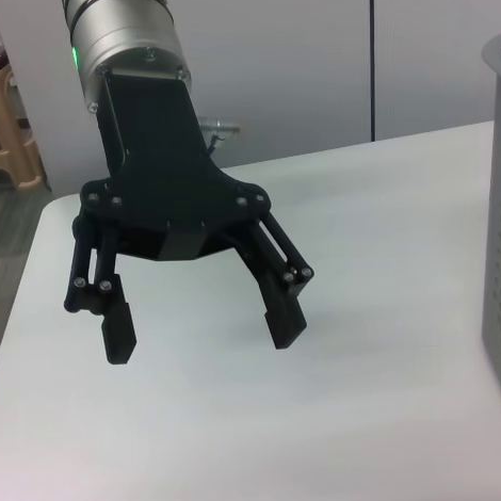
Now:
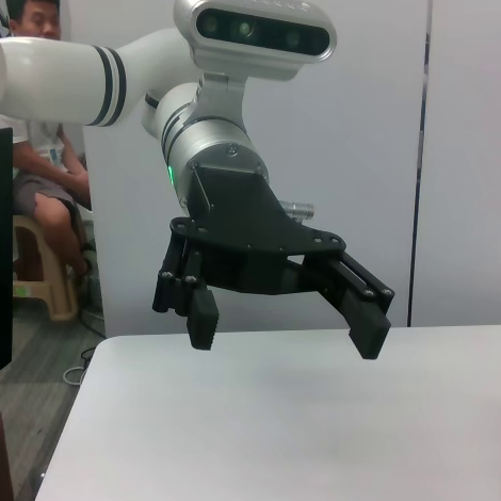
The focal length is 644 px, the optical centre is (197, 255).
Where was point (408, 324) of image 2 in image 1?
[372, 133]
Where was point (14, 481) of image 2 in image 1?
hidden
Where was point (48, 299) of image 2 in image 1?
[9, 168]
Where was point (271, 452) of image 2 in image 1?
[231, 292]
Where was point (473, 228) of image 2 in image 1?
[433, 18]
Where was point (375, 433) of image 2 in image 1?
[338, 256]
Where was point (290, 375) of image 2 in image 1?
hidden
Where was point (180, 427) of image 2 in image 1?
[136, 281]
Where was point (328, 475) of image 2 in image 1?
hidden
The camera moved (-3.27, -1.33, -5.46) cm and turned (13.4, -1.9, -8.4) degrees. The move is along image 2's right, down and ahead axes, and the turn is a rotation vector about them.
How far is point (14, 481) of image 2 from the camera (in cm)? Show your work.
Match in image 1: hidden, so can't triangulate
Estimated depth ≈ 172.4 cm
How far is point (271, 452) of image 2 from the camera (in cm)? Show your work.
Match in image 1: (231, 292)
Lens distortion: small
Corrected for the turn = (231, 292) rotated by (-13.4, 1.9, 8.4) degrees = (237, 454)
Shift in x = 237 - 271 = -34 px
Pixels from centre = 237 - 197 = 40 px
Depth = (focal length × move right - pixels from centre × move ahead) / shift = (644 × (-3.27) - 40 × (-5.46)) / (-34) = (-2105.88 - (-218.4)) / (-34) = -1887.48 / (-34) = 55.5 cm
